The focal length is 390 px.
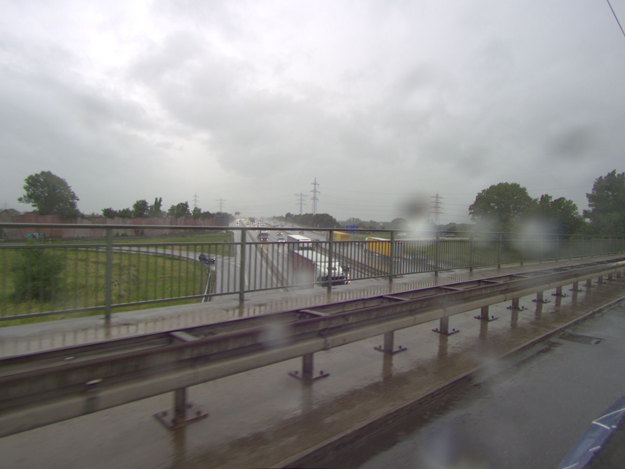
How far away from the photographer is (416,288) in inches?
356

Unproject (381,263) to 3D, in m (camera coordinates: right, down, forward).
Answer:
(1.77, 0.71, 10.06)

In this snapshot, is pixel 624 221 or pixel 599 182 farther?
pixel 599 182

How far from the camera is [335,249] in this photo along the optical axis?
8.91 meters

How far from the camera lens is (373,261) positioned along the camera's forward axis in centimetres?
977

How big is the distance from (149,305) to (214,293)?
8.00 metres

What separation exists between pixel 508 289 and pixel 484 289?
3.57 feet

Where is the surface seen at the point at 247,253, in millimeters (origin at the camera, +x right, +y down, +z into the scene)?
(-1226, 353, 7285)

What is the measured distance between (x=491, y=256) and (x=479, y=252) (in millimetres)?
991

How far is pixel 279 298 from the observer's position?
40.1 m

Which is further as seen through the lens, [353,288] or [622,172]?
[622,172]

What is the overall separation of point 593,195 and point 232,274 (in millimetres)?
69031

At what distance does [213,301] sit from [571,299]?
3264cm

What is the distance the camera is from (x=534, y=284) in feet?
23.1

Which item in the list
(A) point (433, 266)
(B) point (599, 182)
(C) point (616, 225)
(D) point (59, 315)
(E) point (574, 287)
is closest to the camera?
(E) point (574, 287)

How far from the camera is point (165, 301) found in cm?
3642

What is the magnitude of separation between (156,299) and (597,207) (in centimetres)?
6186

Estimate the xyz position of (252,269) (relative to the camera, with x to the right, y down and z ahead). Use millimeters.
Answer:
(-1138, 625, 7281)

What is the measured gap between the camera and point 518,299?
7530 millimetres

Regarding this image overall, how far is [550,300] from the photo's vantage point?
26.8ft

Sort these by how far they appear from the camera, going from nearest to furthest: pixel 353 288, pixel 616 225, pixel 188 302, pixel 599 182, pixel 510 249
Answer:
1. pixel 353 288
2. pixel 510 249
3. pixel 188 302
4. pixel 616 225
5. pixel 599 182

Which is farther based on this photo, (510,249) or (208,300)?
(208,300)

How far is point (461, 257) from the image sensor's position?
13041mm
